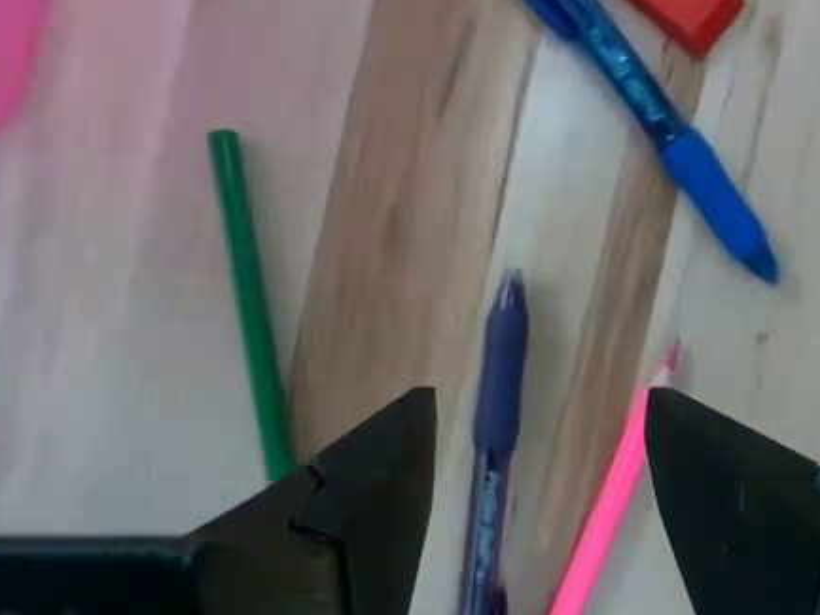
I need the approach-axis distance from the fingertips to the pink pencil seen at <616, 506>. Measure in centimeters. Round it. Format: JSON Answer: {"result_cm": 4}
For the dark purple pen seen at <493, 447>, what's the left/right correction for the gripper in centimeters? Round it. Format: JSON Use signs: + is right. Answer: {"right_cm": -1}
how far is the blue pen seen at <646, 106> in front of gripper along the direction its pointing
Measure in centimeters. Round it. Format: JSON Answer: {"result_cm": 7}
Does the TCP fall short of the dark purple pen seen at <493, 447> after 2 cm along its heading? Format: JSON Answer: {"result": true}
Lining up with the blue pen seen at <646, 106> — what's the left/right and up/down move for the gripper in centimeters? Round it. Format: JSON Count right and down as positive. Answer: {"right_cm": 3, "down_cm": -5}
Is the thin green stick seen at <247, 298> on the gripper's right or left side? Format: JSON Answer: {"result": "left"}
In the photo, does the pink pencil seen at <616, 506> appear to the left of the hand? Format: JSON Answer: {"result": false}
